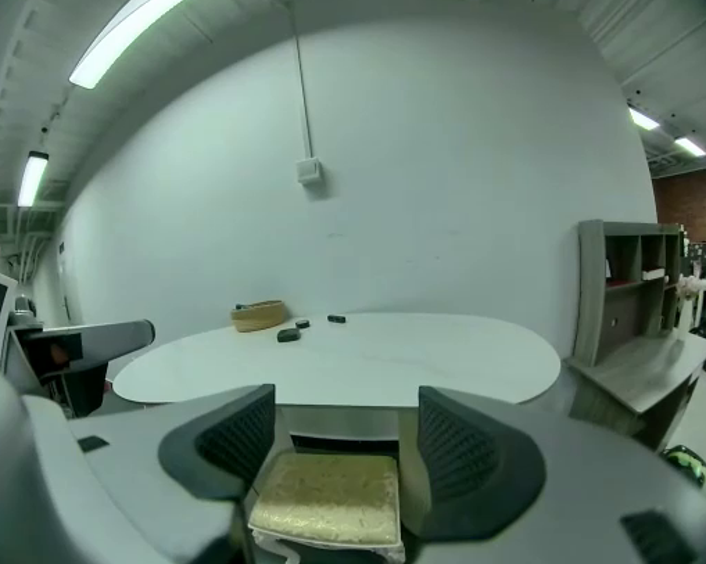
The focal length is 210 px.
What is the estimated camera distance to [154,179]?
0.903m

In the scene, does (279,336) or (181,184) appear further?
(181,184)

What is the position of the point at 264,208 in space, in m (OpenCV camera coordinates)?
(-0.385, -0.324, 0.842)

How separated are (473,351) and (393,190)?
2.050ft

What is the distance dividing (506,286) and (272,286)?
991 mm

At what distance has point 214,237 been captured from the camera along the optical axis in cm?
89.1

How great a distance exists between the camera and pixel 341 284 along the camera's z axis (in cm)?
84.4

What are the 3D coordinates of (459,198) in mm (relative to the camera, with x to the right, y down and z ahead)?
(417, -321, 743)

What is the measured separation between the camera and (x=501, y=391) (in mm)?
275

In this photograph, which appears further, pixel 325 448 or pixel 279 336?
pixel 325 448

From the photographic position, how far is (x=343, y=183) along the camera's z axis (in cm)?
79.0

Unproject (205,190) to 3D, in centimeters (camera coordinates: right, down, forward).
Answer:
(-73.4, -46.6, 86.6)

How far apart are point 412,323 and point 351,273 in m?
0.311

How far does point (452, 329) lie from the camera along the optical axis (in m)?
0.565

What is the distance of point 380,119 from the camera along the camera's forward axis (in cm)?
73.5

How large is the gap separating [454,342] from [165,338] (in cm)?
156.9

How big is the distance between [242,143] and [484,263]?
1.199m

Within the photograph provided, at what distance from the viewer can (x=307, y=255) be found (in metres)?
0.847

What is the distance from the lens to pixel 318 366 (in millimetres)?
449

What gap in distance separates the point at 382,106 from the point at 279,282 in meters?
0.875
